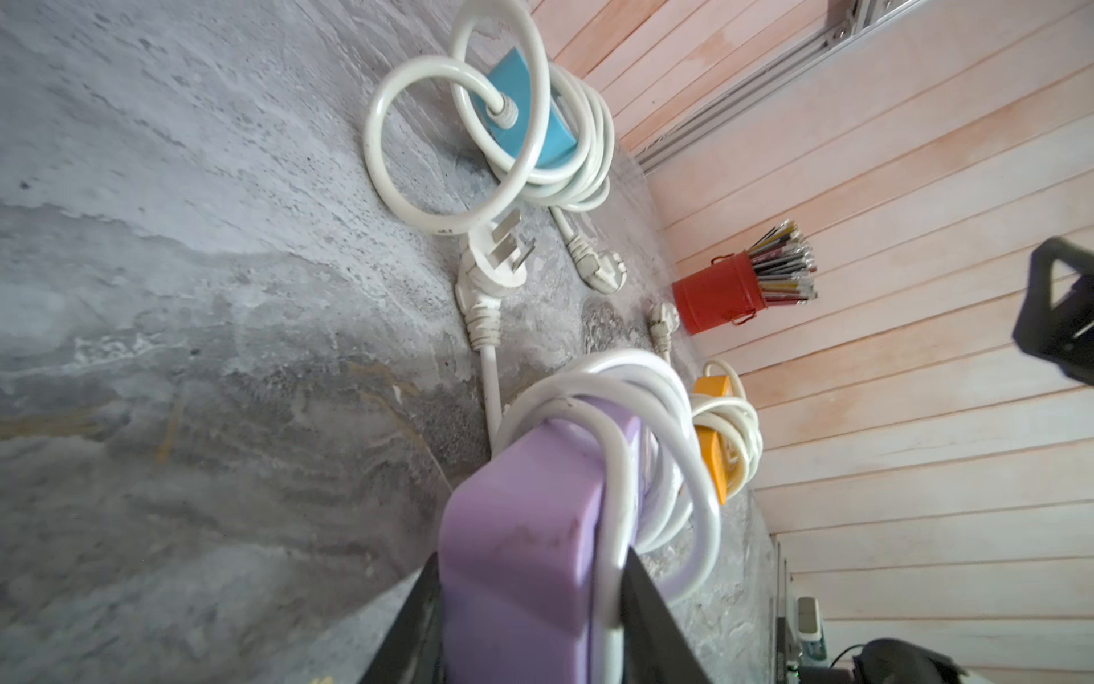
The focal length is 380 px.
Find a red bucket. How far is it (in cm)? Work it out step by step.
Pixel: (719, 295)
Opposite edges: (708, 267), (727, 321)
Size in the image = sqrt((727 - 708)**2 + (321 - 267)**2) = 57 px
Actual size ~ 8.3 cm
Depth = focal length * actual size / size in the image = 380 * 8.3 / 57 = 55.3 cm
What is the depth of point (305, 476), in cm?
10.7
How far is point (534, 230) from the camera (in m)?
0.273
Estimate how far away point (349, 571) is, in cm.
10.9
